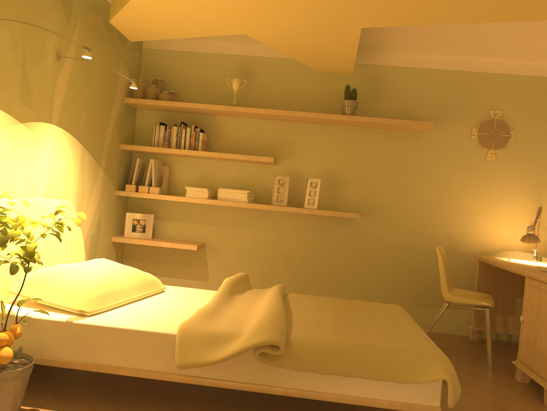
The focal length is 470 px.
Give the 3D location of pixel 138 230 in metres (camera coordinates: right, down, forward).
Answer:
(-1.19, 0.22, 4.15)

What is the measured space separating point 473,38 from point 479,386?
2.52 metres

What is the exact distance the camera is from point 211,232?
14.2ft

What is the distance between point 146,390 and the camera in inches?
94.2

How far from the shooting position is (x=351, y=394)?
2050 mm

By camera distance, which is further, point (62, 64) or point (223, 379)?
point (62, 64)

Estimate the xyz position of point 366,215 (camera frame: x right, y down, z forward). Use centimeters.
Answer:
(82, 9, 420)

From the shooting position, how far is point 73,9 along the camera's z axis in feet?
10.3

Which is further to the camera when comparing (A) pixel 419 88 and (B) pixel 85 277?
(A) pixel 419 88

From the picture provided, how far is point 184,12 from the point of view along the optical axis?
3.01 meters

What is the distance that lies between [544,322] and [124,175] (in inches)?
134

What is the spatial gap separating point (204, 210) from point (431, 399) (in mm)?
2753

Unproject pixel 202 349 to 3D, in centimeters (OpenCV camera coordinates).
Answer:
(-30, 62, 202)

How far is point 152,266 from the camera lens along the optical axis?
172 inches

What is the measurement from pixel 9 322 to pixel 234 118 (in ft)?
8.69

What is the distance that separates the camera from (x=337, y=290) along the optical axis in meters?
4.23

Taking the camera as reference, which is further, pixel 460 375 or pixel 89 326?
pixel 460 375

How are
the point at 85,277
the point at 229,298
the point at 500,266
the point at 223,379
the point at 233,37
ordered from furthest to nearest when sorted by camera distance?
the point at 233,37 → the point at 500,266 → the point at 229,298 → the point at 85,277 → the point at 223,379

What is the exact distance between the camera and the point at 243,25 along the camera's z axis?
3.14m

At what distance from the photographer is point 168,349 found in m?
2.12

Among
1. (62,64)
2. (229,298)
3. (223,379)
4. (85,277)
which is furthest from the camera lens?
(62,64)

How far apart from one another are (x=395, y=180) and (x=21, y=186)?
2920mm

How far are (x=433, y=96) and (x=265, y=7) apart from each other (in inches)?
78.4
